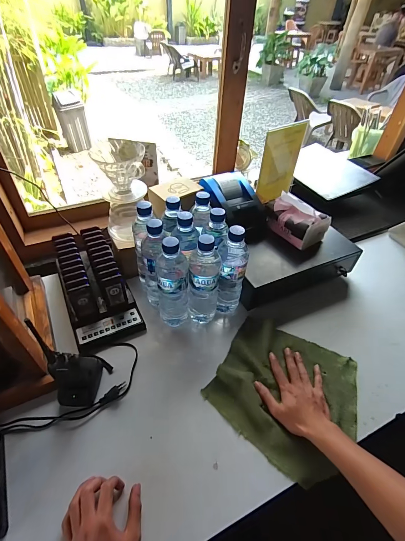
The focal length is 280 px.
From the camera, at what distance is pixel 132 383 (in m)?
0.543

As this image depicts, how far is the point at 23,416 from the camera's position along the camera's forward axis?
0.492 metres

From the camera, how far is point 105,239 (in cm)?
70.7

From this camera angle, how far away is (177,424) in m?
0.507

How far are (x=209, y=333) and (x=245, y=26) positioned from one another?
2.492ft

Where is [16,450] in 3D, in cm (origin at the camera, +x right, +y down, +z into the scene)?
(-30.6, 29.6, 44.6)

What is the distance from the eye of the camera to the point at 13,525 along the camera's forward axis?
38.3 centimetres

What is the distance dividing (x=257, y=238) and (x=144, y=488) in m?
0.580

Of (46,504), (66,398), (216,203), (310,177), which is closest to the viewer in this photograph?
(46,504)

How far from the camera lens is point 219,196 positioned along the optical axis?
71.3 cm

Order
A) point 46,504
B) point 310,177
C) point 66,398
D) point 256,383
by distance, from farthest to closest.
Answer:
point 310,177 > point 256,383 > point 66,398 > point 46,504

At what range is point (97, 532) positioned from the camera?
0.349 metres

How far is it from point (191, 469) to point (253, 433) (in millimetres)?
121

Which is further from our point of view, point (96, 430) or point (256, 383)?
point (256, 383)

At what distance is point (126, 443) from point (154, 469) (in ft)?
0.207

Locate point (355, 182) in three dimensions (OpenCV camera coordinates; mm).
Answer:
(519, -296, 1004)

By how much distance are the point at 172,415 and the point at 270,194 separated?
653 mm

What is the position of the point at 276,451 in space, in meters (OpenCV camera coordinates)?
(0.124, 0.304, 0.471)

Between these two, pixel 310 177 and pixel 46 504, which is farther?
pixel 310 177

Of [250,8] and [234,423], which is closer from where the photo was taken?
[234,423]

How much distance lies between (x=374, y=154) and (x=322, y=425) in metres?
1.201

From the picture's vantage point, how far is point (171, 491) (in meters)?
0.440

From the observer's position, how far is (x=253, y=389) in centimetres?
53.2
